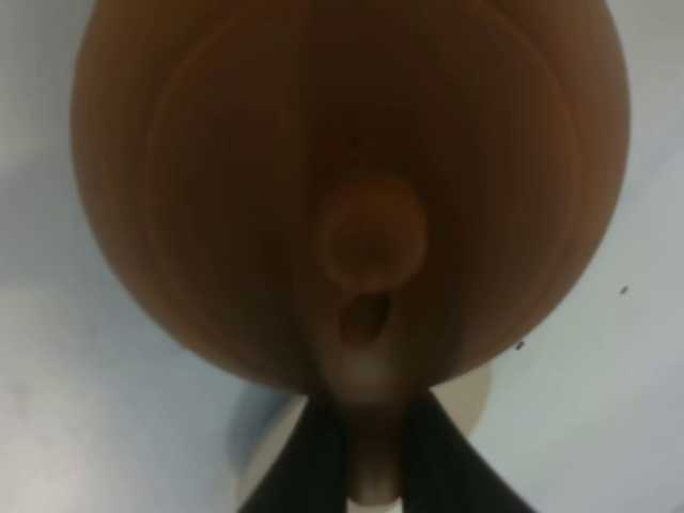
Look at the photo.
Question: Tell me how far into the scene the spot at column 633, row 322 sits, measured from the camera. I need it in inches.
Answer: 12.3in

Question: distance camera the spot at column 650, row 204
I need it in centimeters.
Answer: 25.4cm

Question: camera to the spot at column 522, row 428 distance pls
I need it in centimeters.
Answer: 32.5cm

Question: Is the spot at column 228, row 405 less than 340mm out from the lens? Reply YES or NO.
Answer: YES

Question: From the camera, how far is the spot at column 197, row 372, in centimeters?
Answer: 18.8cm

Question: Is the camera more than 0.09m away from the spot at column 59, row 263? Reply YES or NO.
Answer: YES

